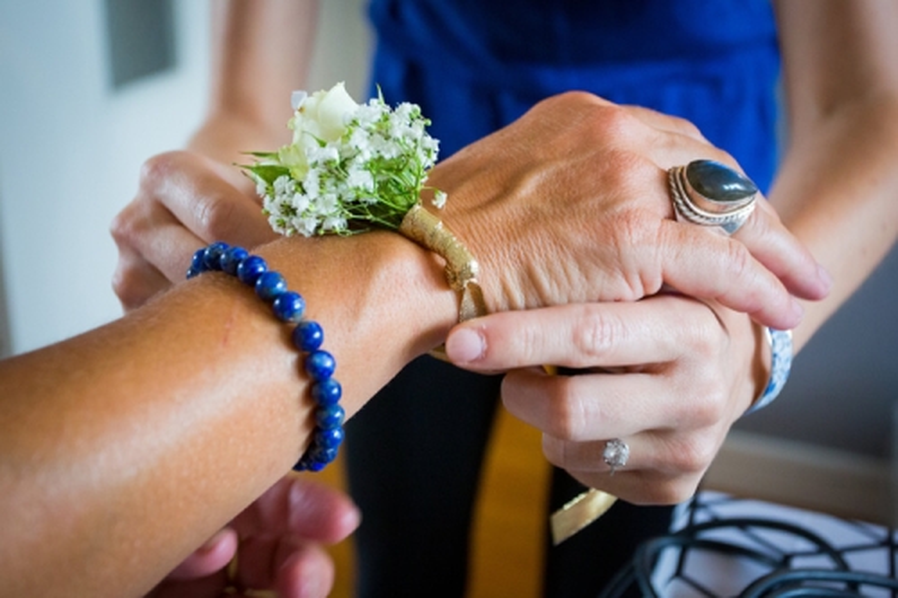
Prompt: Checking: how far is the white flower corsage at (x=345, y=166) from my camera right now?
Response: 11.8 in

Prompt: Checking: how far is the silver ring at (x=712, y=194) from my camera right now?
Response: 12.5 in

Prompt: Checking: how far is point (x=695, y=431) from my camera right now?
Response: 12.9 in

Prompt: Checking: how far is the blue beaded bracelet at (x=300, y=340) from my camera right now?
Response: 11.1 in

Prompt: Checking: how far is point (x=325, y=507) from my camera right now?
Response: 12.4 in

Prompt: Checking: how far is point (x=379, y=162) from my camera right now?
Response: 11.9 in

